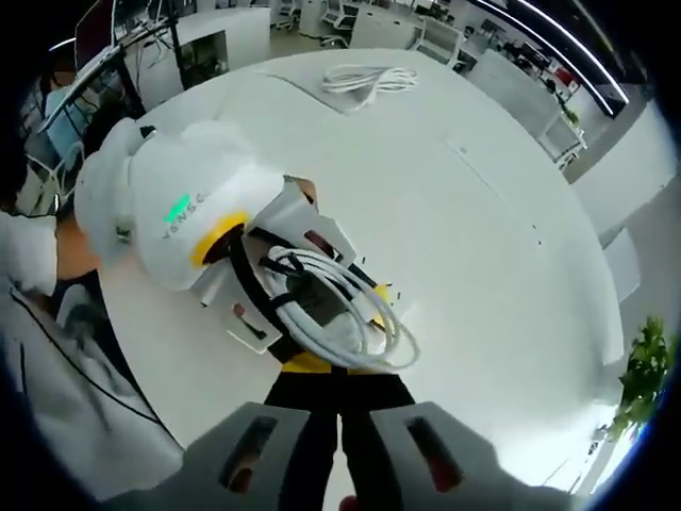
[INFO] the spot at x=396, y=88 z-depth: 38 cm
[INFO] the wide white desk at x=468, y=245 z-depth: 26 cm
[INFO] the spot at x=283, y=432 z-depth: 5 cm
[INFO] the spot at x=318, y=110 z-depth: 31 cm
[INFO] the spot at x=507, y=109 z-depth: 65 cm
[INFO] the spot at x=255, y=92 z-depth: 32 cm
